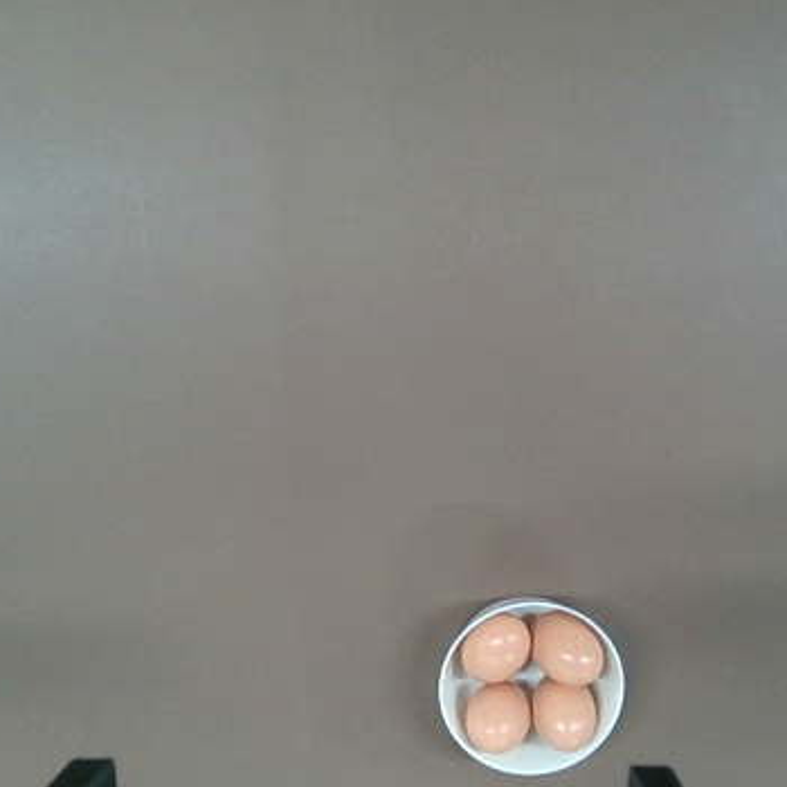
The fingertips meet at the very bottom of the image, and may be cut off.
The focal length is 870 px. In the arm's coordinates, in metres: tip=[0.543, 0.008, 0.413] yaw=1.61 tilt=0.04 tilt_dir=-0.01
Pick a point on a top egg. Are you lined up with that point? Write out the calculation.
Top egg: at (500, 644)
Spot straight below the gripper: (415, 458)
Error right in the image ~ 0.052 m
Error up in the image ~ -0.112 m
Image right, in the arm's axes = (cos(yaw), sin(yaw)) = (cos(1.61), sin(1.61)) = (-0.039, 0.999)
Image up, in the arm's axes = (-sin(yaw), cos(yaw)) = (-0.999, -0.039)
Move = error right * image right + error up * image up = 0.052 * (-0.039, 0.999) + (-0.112) * (-0.999, -0.039) = (0.110, 0.056) m
Target = tip + move = (0.543, 0.008) + (0.110, 0.056) = (0.653, 0.064) m
Distance to move = sqrt(0.110**2 + 0.056**2) = 0.123 m
Lined up (within 0.02 m)? 0.123 >= 0.02, so no
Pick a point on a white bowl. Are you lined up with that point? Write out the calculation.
White bowl: at (534, 756)
Spot straight below the gripper: (415, 458)
Error right in the image ~ 0.074 m
Error up in the image ~ -0.191 m
Image right, in the arm's axes = (cos(yaw), sin(yaw)) = (cos(1.61), sin(1.61)) = (-0.039, 0.999)
Image up, in the arm's axes = (-sin(yaw), cos(yaw)) = (-0.999, -0.039)
Move = error right * image right + error up * image up = 0.074 * (-0.039, 0.999) + (-0.191) * (-0.999, -0.039) = (0.188, 0.081) m
Target = tip + move = (0.543, 0.008) + (0.188, 0.081) = (0.731, 0.089) m
Distance to move = sqrt(0.188**2 + 0.081**2) = 0.205 m
Lined up (within 0.02 m)? 0.205 >= 0.02, so no
